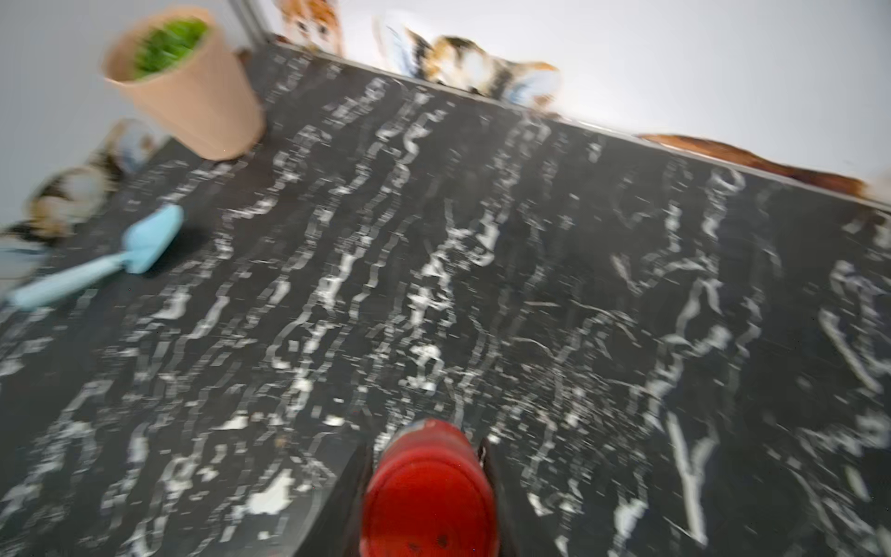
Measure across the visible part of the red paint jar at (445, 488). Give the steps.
True span ≈ 2.9 cm
Endpoints: (368, 488), (491, 488)
Apparent span = 491 − 368 = 123 px
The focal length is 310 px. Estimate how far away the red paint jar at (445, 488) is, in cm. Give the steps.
Depth = focal length × true span ÷ apparent span = 310 × 2.9 ÷ 123 = 7.3 cm
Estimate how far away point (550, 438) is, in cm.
25.8
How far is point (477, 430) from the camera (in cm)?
26.8
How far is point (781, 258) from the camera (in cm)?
29.2
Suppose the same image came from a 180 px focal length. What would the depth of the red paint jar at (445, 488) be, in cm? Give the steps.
Depth = focal length × true span ÷ apparent span = 180 × 2.9 ÷ 123 = 4.2 cm
